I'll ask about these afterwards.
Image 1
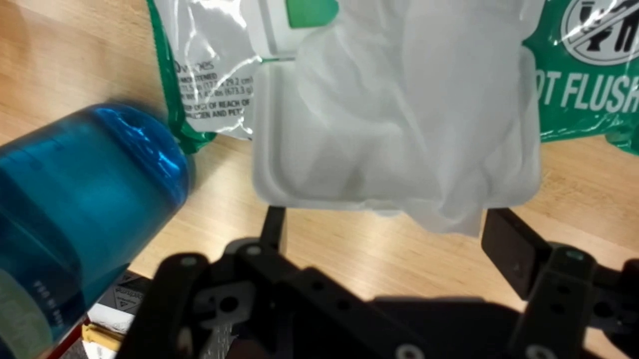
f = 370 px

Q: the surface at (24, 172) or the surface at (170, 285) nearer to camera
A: The surface at (170, 285), by the look of it.
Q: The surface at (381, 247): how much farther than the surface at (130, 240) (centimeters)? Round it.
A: Close to 6 cm.
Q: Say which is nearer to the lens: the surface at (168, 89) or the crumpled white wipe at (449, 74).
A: The crumpled white wipe at (449, 74) is closer to the camera.
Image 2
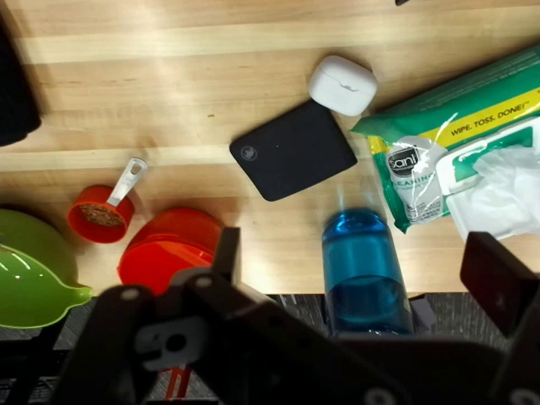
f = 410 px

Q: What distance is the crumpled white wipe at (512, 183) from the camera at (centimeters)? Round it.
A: The camera is 39 cm from the crumpled white wipe at (512, 183).
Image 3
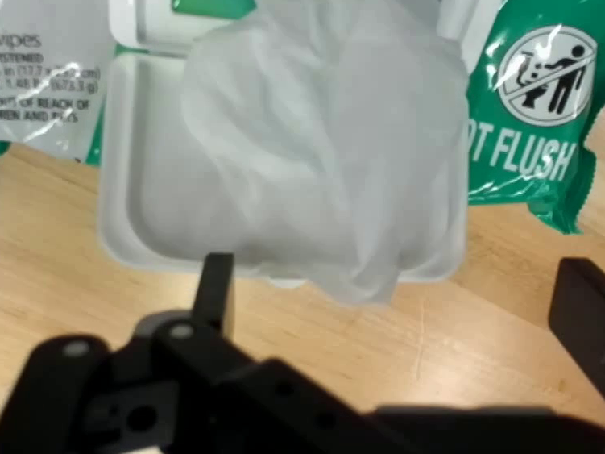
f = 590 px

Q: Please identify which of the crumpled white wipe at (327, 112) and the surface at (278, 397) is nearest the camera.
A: Pretty sure it's the surface at (278, 397).
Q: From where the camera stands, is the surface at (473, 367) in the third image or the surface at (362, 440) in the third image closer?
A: The surface at (362, 440) in the third image sits closer.
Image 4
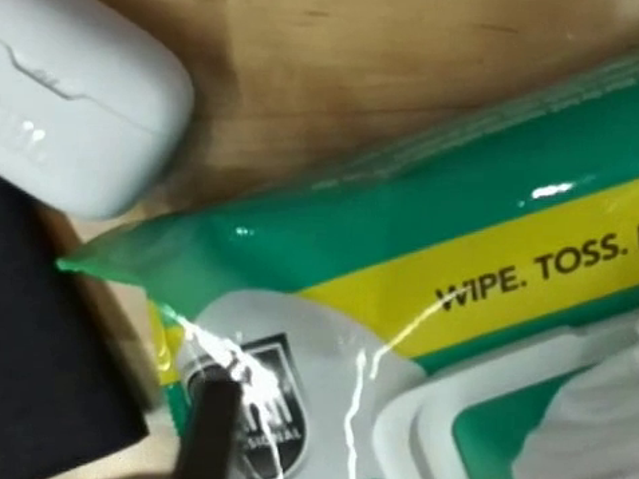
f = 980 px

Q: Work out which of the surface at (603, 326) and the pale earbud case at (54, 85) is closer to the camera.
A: The surface at (603, 326) is nearer the lens.
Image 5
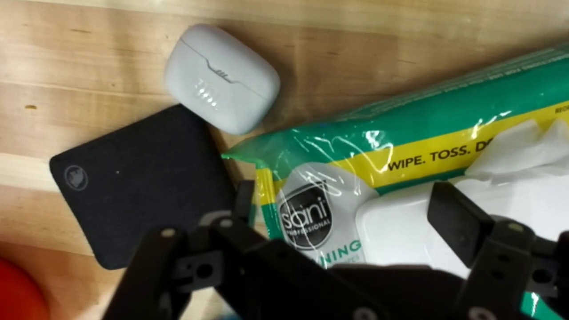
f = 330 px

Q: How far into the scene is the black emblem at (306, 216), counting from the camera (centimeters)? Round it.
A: Roughly 16 cm from the viewpoint.
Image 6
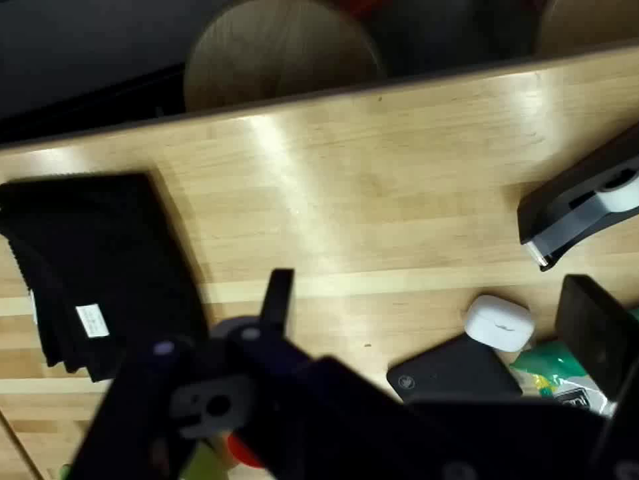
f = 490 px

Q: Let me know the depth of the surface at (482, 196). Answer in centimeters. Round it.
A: It's about 44 cm away.
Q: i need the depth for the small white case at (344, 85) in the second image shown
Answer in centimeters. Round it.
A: Its depth is about 39 cm.
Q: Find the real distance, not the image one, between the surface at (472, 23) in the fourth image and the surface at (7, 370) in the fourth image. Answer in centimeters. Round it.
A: Around 15 cm.
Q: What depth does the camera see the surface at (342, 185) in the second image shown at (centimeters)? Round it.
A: The depth is 50 cm.
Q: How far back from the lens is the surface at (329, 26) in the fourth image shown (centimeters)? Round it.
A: 25 cm.
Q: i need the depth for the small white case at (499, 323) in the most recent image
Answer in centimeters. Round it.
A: 46 cm or so.
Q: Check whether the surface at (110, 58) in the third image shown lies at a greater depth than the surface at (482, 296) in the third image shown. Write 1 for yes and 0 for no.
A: 0
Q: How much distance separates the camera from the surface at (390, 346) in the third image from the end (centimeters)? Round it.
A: Its depth is about 21 cm.
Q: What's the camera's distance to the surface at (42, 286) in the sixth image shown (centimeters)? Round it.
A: 56 cm from the camera.
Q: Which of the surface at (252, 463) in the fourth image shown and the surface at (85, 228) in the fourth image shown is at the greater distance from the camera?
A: The surface at (85, 228) in the fourth image shown is further.
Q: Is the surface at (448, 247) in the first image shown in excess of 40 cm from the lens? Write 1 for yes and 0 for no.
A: 0
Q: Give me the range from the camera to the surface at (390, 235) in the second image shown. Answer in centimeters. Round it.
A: Approximately 51 cm.
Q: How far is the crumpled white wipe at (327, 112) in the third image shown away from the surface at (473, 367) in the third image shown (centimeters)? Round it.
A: I get 20 cm.
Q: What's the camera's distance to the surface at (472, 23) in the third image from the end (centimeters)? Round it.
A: Somewhere near 24 cm.
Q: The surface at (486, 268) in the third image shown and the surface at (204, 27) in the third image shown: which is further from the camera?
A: the surface at (486, 268) in the third image shown
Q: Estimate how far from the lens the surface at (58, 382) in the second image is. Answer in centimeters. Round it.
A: It's about 8 cm away.
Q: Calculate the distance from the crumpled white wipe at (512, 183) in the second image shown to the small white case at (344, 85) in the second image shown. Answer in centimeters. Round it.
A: They're about 19 cm apart.
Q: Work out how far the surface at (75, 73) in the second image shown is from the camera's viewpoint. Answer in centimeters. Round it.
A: Depth: 43 cm.
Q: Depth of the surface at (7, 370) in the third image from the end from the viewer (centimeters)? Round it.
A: Around 26 cm.
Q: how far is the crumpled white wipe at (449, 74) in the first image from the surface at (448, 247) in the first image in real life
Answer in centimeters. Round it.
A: Straight line: 16 cm.
